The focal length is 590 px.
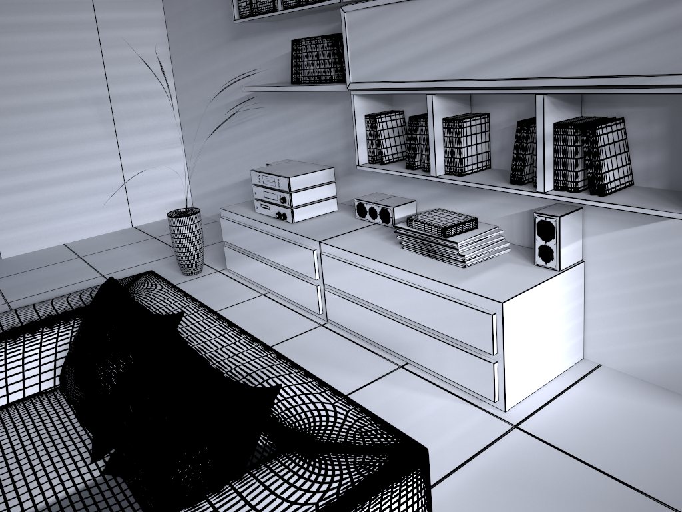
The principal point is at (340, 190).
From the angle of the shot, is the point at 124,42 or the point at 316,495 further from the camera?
the point at 124,42

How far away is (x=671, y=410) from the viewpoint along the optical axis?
7.08 ft

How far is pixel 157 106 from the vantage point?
5.37m

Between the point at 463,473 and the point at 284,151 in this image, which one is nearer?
the point at 463,473

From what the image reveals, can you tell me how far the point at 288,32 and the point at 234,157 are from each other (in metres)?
1.35

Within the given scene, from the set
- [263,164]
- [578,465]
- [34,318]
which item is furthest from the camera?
[263,164]

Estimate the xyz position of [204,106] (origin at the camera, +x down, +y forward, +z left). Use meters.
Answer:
(-0.72, 5.04, 1.17)

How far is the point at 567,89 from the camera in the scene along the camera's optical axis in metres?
2.05

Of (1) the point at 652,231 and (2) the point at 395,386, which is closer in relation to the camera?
(1) the point at 652,231

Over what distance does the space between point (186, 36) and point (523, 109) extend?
3.43 meters

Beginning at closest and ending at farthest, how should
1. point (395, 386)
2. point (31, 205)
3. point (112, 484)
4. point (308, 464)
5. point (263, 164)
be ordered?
point (308, 464) → point (112, 484) → point (395, 386) → point (263, 164) → point (31, 205)

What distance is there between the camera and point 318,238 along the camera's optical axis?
10.1 ft

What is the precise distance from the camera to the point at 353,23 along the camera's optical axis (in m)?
2.84

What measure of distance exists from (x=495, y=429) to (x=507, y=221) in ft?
3.15

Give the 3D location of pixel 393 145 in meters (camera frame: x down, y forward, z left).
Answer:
(-0.24, 3.04, -0.27)

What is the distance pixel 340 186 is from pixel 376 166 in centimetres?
74

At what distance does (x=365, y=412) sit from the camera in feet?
4.58

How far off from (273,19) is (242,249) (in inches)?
57.7

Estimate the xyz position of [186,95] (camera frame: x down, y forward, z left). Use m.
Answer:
(-0.85, 5.29, 1.39)

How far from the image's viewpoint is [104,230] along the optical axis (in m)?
5.22

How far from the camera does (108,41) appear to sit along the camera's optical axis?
16.5 ft

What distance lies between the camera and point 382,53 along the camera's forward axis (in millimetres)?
2721

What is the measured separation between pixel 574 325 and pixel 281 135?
7.84ft
